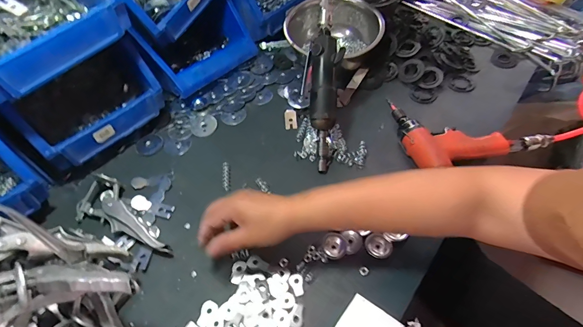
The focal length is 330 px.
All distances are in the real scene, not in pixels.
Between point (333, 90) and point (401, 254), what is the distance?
0.813 ft

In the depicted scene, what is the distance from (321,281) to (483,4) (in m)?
0.703

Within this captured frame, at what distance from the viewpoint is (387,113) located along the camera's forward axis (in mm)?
561

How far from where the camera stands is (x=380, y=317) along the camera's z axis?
0.375 m

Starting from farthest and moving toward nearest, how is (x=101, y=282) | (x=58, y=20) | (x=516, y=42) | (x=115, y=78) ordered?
(x=516, y=42)
(x=115, y=78)
(x=58, y=20)
(x=101, y=282)

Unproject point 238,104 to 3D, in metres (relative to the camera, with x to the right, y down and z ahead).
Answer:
(-0.100, -0.110, 0.619)

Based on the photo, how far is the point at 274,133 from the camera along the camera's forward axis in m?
0.572

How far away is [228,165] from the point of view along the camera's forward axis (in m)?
0.523

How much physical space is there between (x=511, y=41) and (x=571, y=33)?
109 mm

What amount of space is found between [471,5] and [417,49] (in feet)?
0.749

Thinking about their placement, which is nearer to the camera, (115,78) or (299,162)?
(299,162)

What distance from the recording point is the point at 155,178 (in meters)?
0.518

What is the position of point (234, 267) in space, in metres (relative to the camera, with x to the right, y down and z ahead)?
(-0.074, 0.135, 0.427)

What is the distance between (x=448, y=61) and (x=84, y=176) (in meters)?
0.674

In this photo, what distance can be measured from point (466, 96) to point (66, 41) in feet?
2.060

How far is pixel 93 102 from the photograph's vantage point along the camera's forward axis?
57.6 centimetres

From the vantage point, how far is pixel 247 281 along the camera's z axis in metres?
0.413

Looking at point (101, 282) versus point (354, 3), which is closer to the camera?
point (101, 282)

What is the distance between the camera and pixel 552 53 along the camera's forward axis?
0.651 meters

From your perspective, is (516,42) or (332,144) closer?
(332,144)

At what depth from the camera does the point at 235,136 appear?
0.576 metres

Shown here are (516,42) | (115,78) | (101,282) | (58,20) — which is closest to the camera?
(101,282)

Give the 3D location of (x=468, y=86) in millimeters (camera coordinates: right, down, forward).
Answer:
(329, -144, 613)
